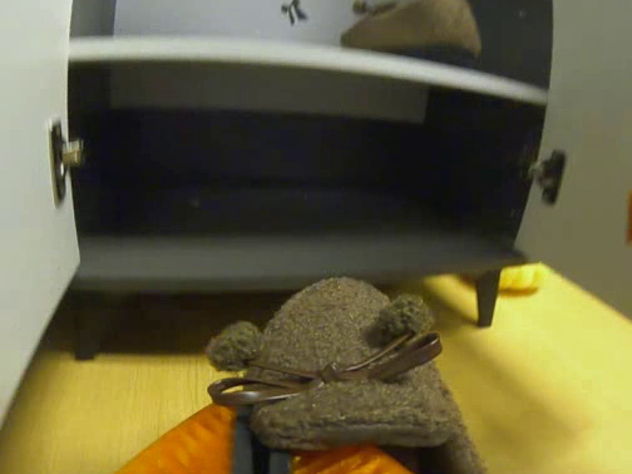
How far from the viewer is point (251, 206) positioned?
464 mm

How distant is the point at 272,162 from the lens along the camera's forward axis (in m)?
0.552

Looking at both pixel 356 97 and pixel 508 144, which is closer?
pixel 508 144

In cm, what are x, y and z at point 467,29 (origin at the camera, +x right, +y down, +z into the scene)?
(15.0, -21.3, 31.0)

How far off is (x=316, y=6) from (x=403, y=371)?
56.5cm

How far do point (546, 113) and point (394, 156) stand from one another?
26.3cm

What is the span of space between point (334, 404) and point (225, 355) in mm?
52

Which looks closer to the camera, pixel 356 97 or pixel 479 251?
pixel 479 251

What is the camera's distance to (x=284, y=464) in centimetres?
9.0

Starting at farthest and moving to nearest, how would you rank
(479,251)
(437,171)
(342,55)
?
(437,171), (479,251), (342,55)

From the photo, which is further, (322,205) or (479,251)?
(322,205)

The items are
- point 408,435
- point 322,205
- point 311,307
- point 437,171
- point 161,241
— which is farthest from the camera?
point 437,171

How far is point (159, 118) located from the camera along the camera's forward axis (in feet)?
1.569

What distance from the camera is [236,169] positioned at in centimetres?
54.3

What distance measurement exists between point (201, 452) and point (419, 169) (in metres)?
0.581

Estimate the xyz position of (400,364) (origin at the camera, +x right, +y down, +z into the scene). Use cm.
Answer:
(3.0, 4.9, 12.9)

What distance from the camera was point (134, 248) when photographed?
32.9cm

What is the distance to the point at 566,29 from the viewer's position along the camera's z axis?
315 mm

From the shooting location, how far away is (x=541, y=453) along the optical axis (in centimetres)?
28.8

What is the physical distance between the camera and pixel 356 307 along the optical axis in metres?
0.163

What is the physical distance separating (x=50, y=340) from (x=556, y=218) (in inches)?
21.96

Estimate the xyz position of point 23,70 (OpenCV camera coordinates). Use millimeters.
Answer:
(-152, -98, 152)

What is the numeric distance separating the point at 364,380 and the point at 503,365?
1.240 feet
